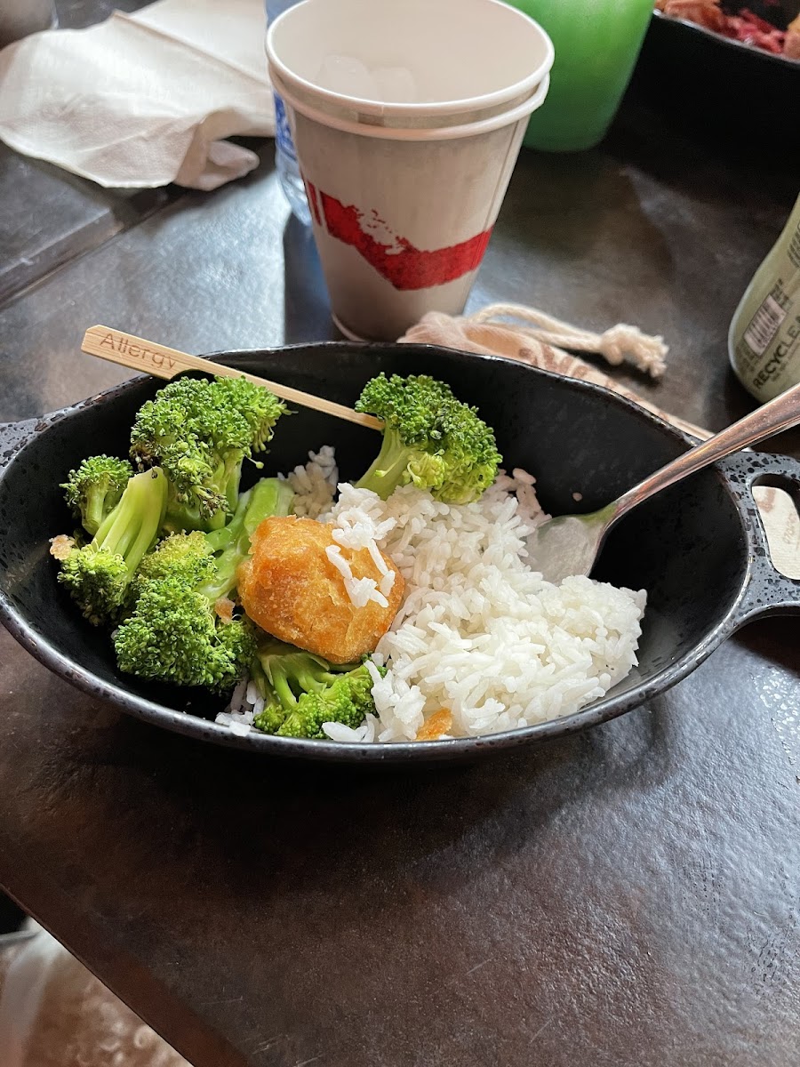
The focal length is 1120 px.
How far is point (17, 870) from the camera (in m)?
0.296
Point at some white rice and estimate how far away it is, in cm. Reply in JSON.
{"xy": [466, 613], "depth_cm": 31.7}
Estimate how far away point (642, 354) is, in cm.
44.0
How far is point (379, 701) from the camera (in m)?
0.298
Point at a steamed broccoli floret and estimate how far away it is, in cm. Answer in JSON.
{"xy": [193, 602], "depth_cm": 30.1}
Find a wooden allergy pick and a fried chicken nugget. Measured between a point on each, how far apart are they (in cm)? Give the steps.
Wooden allergy pick: pixel (186, 362), depth: about 32.8 cm
Fried chicken nugget: pixel (313, 590), depth: about 30.3 cm
Gap in the image plane: about 7.7 cm
Depth gap = 32.8 - 30.3 = 2.5 cm
Straight-line distance = sqrt(gap in the image plane^2 + depth gap^2) = sqrt(7.7^2 + 2.5^2) = 8.1 cm
